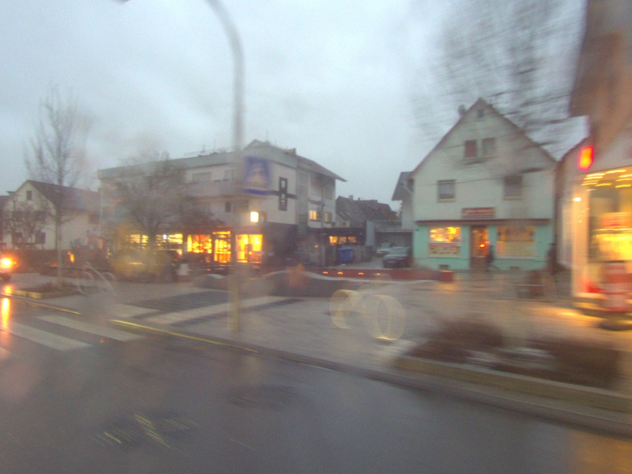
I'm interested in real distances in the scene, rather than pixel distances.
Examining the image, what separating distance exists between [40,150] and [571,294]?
17.7 metres

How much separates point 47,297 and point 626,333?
1432 cm

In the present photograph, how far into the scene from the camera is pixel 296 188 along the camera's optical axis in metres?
8.12

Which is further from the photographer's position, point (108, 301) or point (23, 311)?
point (108, 301)

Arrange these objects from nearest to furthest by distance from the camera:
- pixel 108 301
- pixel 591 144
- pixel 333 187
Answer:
pixel 108 301, pixel 591 144, pixel 333 187

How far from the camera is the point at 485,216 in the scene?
92.0 feet

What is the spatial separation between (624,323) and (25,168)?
53.8ft

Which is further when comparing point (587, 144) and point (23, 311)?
point (587, 144)

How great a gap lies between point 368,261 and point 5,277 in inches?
1147

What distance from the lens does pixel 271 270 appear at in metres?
25.4

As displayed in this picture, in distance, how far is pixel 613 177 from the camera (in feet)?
31.8

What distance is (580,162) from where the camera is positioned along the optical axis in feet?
85.9

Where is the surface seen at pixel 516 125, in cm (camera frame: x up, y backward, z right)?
(135, -550, 249)

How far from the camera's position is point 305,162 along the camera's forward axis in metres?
8.05

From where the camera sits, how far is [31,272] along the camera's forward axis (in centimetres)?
2472

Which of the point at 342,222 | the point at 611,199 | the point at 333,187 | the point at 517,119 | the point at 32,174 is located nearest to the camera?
the point at 517,119

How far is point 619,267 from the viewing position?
9216 mm

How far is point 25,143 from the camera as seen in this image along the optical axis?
44.3 feet

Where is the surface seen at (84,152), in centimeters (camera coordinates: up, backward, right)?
(287, -1420, -808)

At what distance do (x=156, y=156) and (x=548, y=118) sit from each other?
1987 centimetres

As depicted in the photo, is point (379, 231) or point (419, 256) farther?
point (379, 231)

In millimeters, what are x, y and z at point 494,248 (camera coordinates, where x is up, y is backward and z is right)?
(-701, -27054, 10915)

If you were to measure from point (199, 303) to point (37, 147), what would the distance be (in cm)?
802
